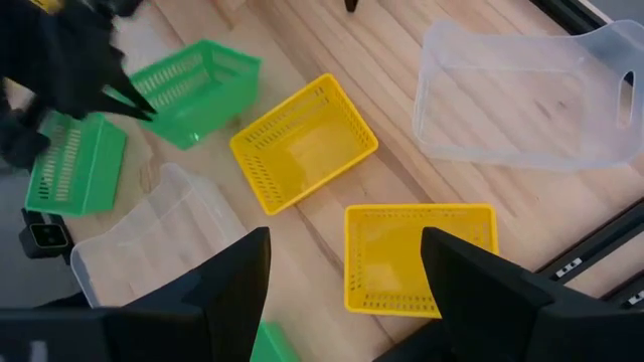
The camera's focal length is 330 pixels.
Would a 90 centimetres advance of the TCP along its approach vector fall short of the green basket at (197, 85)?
nope
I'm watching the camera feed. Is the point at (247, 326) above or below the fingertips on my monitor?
below
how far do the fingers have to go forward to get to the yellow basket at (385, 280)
0.228 metres
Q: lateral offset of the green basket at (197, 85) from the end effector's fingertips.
0.179 metres left
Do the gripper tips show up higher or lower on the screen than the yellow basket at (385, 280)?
higher
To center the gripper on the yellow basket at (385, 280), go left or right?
right
